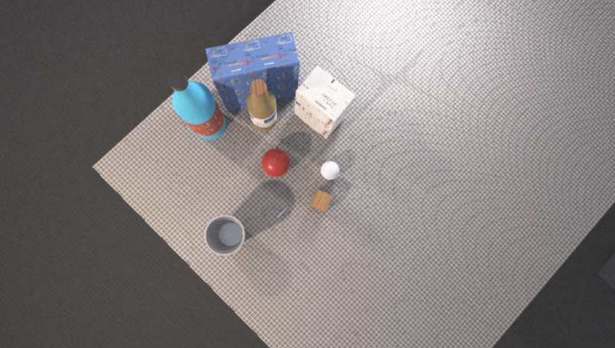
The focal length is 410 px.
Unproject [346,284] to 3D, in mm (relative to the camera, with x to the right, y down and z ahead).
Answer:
(90, 253, 949)

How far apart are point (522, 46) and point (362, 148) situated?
49.3cm

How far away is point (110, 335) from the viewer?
159.7 cm

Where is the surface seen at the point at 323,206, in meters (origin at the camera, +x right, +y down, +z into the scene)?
(0.035, 0.073, 0.930)

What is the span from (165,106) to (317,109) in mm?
384

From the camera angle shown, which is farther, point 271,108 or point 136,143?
point 136,143

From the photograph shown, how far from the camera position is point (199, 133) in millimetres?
916

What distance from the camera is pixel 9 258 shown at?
1612mm

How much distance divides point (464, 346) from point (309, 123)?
0.622 meters

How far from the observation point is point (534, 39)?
1.049 m

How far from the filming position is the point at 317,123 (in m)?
0.918

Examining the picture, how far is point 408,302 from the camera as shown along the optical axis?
3.121ft

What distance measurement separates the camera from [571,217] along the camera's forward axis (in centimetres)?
99.7

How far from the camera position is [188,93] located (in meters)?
0.718

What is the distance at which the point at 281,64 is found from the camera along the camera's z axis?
78.0 centimetres

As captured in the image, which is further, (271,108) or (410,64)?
(410,64)

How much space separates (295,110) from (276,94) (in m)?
0.056

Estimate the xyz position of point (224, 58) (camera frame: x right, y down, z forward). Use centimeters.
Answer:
(-15.5, -21.7, 77.5)

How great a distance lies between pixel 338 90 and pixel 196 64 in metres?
1.103

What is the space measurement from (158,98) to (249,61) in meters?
1.075
